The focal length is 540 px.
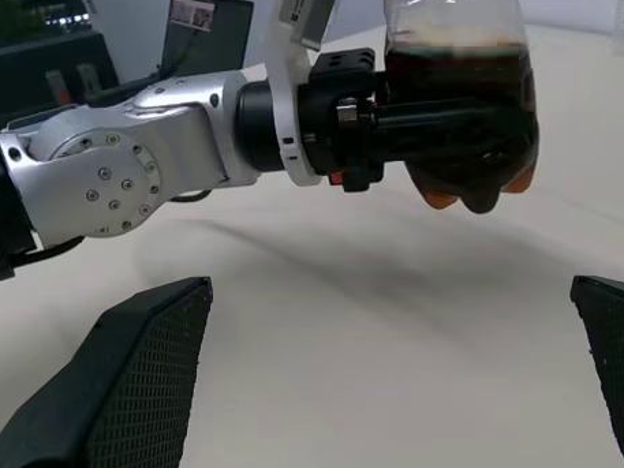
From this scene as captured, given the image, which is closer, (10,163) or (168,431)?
(168,431)

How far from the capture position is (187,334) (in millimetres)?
90

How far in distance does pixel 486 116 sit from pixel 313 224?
179 millimetres

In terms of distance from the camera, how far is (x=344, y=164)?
257 millimetres

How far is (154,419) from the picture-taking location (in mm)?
75

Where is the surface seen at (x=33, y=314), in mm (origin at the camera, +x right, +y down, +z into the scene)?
(-176, 51, 347)

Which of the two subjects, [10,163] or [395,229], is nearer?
[10,163]

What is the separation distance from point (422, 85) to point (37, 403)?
0.210 metres

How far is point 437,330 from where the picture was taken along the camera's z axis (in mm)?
283

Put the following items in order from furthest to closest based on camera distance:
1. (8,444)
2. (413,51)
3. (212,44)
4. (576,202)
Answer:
(212,44) → (576,202) → (413,51) → (8,444)

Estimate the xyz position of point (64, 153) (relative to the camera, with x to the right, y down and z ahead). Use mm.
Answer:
(-112, -37, 249)

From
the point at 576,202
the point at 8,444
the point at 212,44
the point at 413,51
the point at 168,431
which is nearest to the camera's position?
the point at 8,444

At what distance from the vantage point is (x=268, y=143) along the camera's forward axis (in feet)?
0.866

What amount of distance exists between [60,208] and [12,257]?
0.125 ft

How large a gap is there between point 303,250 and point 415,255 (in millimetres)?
75

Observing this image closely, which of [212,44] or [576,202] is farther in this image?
[212,44]

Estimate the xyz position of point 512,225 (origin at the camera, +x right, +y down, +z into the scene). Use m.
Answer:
(0.132, -0.005, 0.347)

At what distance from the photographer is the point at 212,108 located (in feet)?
0.861

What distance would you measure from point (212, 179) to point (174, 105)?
0.135ft

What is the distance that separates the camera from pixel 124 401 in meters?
0.066

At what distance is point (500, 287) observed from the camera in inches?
11.90

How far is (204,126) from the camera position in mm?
266
